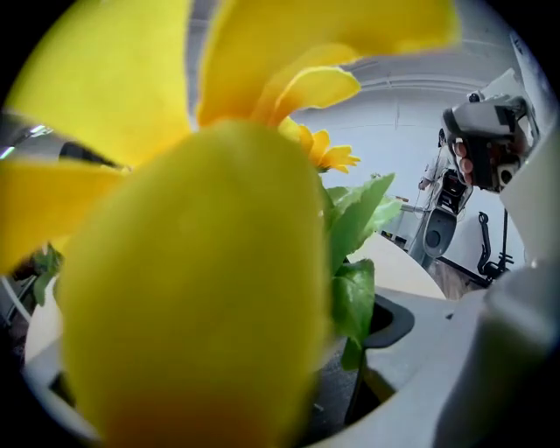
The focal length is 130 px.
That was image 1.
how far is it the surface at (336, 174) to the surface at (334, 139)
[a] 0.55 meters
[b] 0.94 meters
[b] 0.94 meters
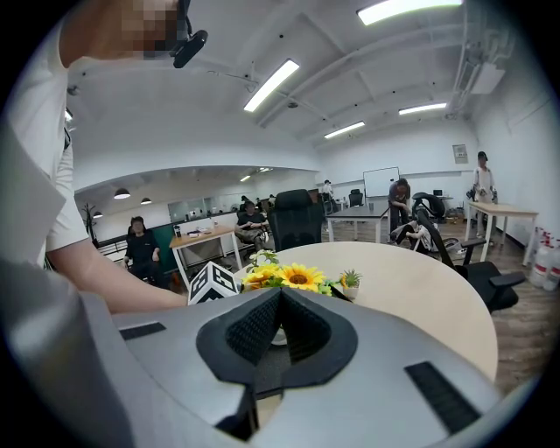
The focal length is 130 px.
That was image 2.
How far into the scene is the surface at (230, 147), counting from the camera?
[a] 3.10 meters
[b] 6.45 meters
[a] 3.10 meters
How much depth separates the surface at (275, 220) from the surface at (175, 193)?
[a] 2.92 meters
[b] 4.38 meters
[b] 4.38 meters
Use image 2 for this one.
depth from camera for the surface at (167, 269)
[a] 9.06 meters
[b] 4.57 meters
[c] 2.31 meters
[c] 2.31 meters
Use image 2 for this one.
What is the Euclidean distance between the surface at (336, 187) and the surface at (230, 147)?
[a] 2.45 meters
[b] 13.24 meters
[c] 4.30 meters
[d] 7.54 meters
[c] 4.30 meters
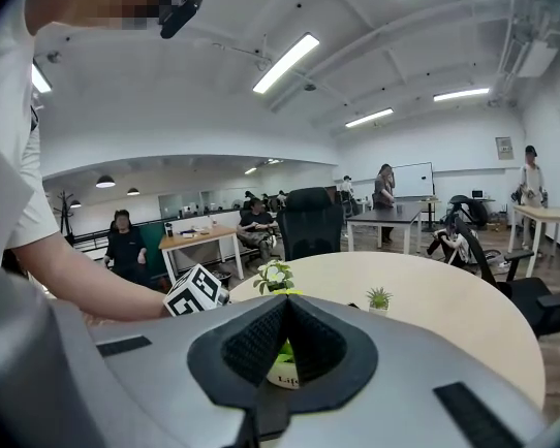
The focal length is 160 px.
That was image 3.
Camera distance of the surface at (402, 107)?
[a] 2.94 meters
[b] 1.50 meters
[a] 2.94 meters
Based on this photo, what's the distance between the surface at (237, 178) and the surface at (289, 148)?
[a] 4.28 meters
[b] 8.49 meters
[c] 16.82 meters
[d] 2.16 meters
[a] 4.28 meters
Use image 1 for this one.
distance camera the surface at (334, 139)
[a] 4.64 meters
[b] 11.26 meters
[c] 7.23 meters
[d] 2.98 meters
[d] 2.98 meters
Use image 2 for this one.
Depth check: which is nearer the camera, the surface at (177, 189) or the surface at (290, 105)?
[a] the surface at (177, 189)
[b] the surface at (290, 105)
[b] the surface at (290, 105)
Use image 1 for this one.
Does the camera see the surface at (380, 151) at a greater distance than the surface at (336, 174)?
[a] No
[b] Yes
[a] No
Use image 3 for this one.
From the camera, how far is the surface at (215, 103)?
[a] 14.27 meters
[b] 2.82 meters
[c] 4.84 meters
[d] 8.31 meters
[b] 2.82 meters
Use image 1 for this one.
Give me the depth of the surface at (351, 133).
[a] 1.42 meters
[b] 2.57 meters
[b] 2.57 meters
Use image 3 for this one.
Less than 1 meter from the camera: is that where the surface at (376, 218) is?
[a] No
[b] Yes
[a] No
